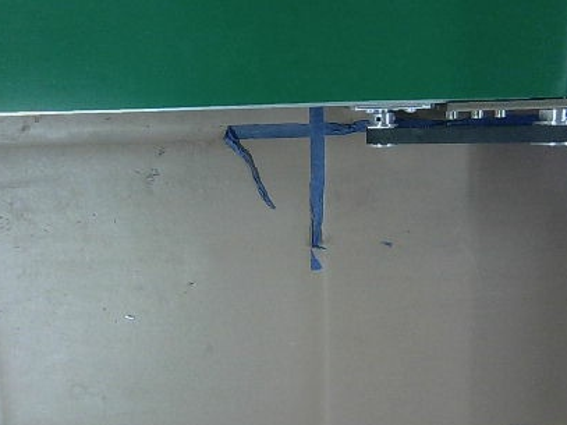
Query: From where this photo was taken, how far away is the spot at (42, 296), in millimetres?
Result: 473 millimetres from the camera.
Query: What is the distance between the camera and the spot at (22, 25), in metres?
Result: 0.373 metres, roughly.
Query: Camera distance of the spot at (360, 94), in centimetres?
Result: Looks like 38.1 centimetres.
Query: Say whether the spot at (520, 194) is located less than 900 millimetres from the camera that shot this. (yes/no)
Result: yes
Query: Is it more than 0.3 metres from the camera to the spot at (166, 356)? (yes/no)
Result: yes
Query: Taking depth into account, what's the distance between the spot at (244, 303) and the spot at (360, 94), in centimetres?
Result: It comes to 18.2 centimetres.
